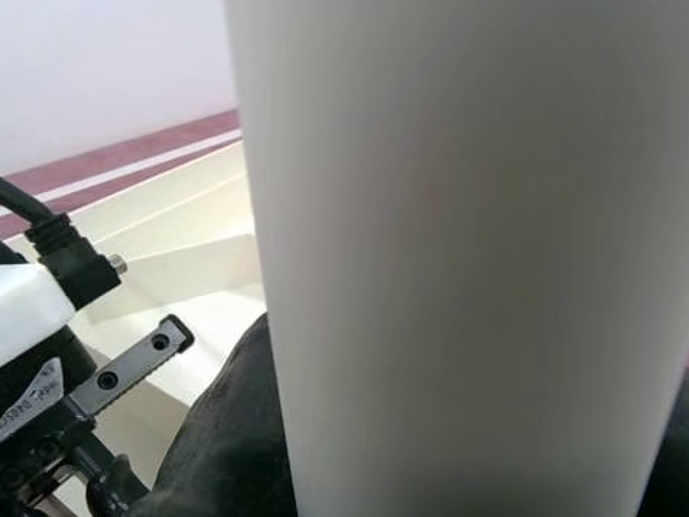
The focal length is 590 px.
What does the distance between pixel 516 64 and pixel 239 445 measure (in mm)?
47

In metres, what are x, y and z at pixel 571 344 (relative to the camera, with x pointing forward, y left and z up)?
(0.059, -0.024, -0.009)

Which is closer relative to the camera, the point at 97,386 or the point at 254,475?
the point at 254,475

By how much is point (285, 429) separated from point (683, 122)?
0.050 meters

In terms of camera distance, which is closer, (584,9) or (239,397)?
(584,9)

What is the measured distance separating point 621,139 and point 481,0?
1.7 cm

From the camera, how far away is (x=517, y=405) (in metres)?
0.063

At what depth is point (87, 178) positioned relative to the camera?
628mm

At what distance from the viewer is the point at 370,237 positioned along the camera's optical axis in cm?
5.7

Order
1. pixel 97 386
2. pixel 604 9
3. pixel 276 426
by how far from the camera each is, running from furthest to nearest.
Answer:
1. pixel 97 386
2. pixel 276 426
3. pixel 604 9

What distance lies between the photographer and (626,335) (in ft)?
0.195

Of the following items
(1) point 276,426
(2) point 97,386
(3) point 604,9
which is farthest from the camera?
(2) point 97,386

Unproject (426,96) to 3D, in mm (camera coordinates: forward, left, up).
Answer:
(49, -7, 14)

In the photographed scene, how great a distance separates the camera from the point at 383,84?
1.96 inches

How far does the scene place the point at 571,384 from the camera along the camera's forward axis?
6.2cm

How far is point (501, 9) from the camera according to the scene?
0.045 m

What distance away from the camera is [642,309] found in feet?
0.191

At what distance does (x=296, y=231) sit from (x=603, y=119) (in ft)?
0.102

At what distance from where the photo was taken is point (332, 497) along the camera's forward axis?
0.063 meters

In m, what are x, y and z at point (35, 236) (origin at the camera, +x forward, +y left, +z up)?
(0.159, 0.081, 0.006)

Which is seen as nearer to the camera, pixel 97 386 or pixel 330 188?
pixel 330 188

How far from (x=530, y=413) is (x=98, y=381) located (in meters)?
0.127
